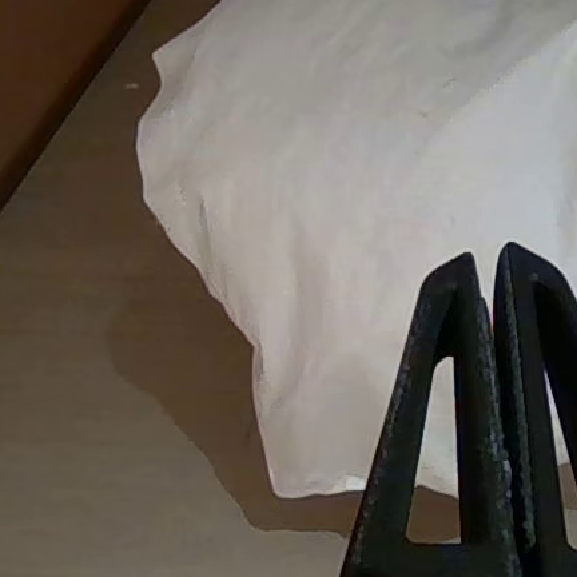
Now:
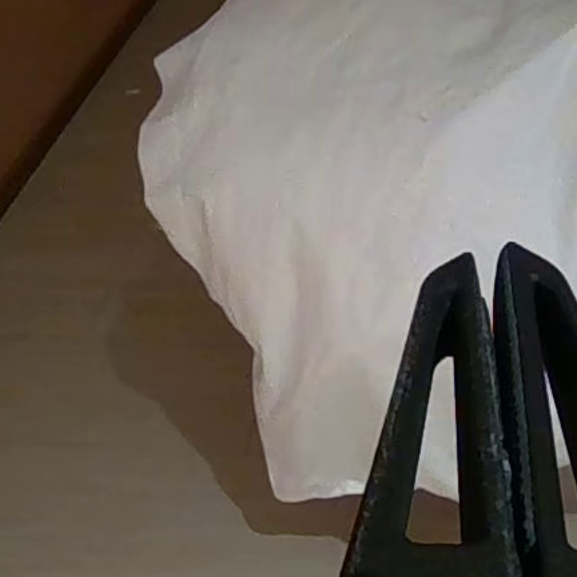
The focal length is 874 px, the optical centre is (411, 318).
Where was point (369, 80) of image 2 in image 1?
[369, 75]
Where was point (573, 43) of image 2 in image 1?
[575, 38]
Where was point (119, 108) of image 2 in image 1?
[116, 105]
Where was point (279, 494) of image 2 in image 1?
[279, 491]
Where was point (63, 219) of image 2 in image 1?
[61, 214]
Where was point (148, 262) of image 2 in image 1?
[147, 257]
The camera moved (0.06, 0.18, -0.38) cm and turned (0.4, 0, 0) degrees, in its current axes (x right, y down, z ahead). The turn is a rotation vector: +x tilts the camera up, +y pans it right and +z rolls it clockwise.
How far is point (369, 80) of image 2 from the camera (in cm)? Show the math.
In image 1: (369, 75)
Lens distortion: small
Corrected for the turn = (369, 75) rotated by (-0.4, 0, 0) degrees = (369, 82)
Parallax in y = 82 - 80 = 2 px, too small to triangulate
Depth ≈ 66.0 cm
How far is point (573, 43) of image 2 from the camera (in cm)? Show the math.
In image 1: (575, 38)
Lens distortion: small
Corrected for the turn = (575, 38) rotated by (-0.4, 0, 0) degrees = (575, 45)
Parallax in x = 575 - 573 = 2 px, too small to triangulate
Depth ≈ 61.9 cm
